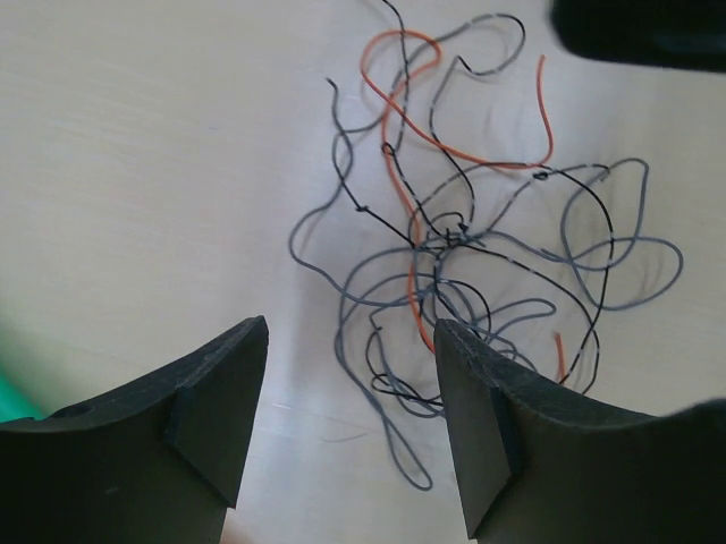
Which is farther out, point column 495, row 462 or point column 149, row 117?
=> point column 149, row 117
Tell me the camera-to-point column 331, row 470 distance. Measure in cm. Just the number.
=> 24.1
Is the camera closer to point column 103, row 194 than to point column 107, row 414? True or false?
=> false
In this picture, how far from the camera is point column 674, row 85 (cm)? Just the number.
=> 25.3
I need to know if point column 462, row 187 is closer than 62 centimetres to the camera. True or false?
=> true
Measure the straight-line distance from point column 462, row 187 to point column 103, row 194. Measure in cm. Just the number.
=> 19.9
